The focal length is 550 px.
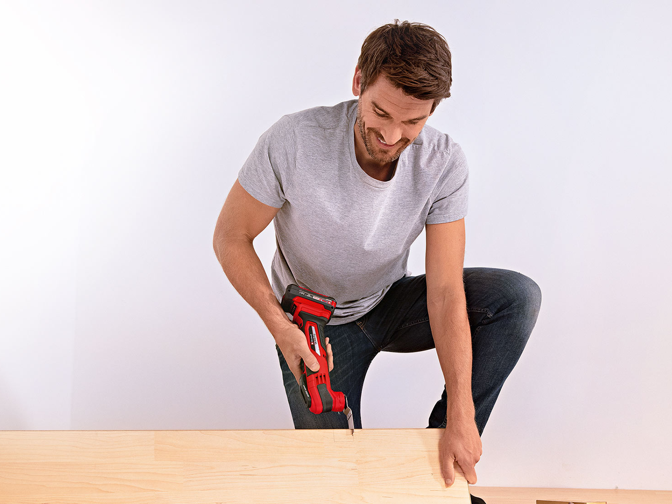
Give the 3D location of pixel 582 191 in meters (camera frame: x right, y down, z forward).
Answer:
(0.86, -0.21, 1.88)

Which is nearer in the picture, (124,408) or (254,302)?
(254,302)

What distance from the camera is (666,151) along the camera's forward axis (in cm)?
184

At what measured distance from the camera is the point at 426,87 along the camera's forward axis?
1.17 m

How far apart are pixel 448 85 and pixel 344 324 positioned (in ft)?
2.37

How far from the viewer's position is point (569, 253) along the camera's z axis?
1.91 m

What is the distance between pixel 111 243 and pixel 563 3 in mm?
1794

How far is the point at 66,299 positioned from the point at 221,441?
45.8 inches

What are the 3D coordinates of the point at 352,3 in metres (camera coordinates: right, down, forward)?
(0.06, -0.87, 1.94)

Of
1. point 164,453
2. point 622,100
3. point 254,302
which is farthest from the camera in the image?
point 622,100

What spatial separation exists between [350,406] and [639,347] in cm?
109

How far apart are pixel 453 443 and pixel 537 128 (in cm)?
122

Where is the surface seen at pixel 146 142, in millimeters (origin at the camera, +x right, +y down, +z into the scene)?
(-657, -382, 1972)

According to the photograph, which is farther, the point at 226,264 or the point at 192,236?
the point at 192,236

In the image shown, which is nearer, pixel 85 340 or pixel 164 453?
pixel 164 453

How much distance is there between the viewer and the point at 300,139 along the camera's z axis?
139 cm

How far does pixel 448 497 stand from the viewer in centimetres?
107

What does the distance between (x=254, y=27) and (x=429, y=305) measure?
1184 millimetres

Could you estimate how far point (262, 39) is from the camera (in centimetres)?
194

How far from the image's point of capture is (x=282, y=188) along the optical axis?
4.70 ft

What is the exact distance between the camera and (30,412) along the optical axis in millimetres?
2024

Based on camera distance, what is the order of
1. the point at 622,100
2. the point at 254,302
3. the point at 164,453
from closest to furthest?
1. the point at 164,453
2. the point at 254,302
3. the point at 622,100

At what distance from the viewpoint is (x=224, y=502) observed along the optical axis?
1.04m
